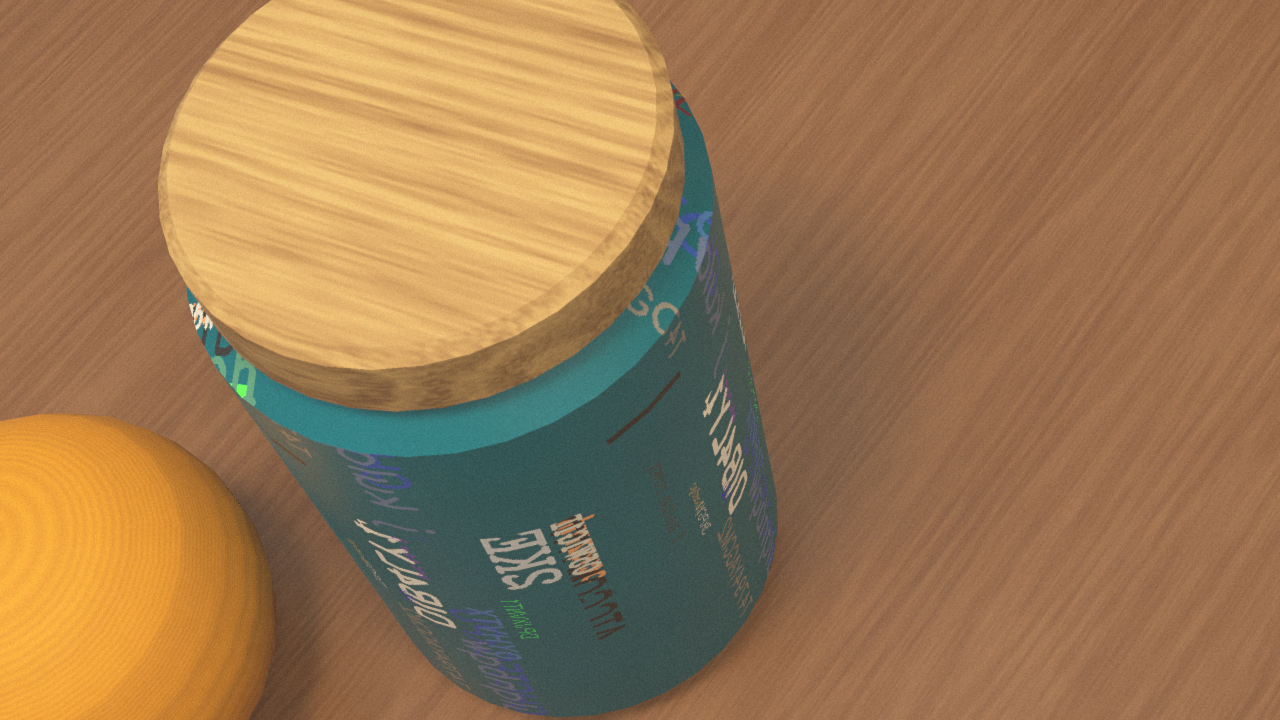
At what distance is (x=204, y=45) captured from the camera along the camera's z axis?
0.432 meters

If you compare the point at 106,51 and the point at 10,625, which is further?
the point at 106,51

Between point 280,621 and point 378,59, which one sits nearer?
point 378,59

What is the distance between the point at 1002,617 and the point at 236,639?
0.137m

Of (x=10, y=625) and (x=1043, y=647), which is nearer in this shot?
(x=10, y=625)

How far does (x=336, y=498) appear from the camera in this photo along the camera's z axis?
26.2 cm

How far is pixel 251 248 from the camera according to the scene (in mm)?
234

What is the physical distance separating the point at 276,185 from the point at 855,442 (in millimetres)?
151

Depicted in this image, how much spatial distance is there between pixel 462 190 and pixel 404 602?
0.090 metres

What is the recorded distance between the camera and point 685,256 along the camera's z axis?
9.66 inches

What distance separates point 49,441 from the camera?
0.306 meters

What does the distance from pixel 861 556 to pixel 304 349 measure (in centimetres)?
14.8

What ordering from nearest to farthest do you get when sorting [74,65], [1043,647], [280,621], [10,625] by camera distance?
[10,625]
[1043,647]
[280,621]
[74,65]

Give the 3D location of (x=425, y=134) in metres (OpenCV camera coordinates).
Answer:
(-0.028, -0.030, 0.239)

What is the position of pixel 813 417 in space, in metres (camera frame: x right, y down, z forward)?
(0.034, 0.011, 0.358)

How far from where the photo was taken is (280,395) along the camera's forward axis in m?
0.243

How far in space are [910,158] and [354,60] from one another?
6.63 inches

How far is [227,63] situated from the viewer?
0.251 m

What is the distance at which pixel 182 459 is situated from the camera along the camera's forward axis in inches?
12.48

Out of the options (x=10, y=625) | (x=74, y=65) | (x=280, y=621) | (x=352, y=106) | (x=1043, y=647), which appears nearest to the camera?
(x=352, y=106)

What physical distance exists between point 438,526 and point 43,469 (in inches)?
3.23

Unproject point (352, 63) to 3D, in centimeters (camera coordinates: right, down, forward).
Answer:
(-3.9, -4.0, 24.7)

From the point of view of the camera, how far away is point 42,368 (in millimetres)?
392
